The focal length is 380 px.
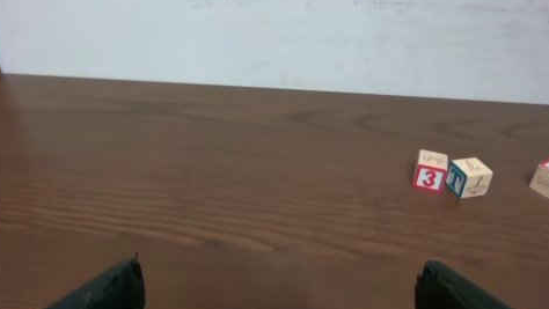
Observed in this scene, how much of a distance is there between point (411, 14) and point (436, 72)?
100 millimetres

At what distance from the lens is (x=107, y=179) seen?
411 millimetres

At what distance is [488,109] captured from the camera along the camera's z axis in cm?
56.2

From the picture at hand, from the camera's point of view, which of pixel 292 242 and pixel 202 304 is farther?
pixel 292 242

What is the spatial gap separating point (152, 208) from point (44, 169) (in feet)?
0.511

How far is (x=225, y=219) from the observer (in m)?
0.360

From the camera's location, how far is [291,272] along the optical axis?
307 mm

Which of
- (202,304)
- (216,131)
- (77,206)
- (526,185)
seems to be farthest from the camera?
(216,131)

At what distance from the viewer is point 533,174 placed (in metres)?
0.420

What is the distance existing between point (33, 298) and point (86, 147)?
22.0 cm

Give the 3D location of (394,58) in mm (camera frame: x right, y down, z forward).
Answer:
(182, -146, 564)

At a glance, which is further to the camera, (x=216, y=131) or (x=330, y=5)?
(x=330, y=5)

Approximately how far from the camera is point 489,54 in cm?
54.4

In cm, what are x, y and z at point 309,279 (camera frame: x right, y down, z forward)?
(2.8, 10.0, 30.1)

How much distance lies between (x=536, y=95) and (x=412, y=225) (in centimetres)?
38.6

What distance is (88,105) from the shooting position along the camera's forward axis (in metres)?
0.562

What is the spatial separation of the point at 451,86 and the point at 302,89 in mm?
232

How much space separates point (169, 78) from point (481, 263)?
0.519 m

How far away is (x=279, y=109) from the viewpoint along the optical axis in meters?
0.555

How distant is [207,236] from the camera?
1.118 feet

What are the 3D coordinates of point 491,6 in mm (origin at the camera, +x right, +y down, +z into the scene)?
(302, -206, 509)

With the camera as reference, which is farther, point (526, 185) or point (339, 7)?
point (339, 7)

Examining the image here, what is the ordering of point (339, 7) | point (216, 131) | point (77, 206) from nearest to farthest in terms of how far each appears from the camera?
1. point (77, 206)
2. point (216, 131)
3. point (339, 7)
